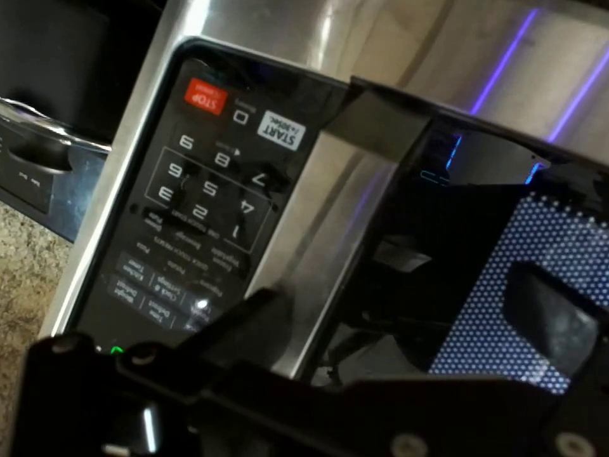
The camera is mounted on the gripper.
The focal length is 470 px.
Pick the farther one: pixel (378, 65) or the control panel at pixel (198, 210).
The control panel at pixel (198, 210)
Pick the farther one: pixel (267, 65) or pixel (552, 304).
Pixel (267, 65)
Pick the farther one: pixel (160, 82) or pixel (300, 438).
Pixel (160, 82)
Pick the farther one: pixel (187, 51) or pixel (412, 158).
Pixel (187, 51)
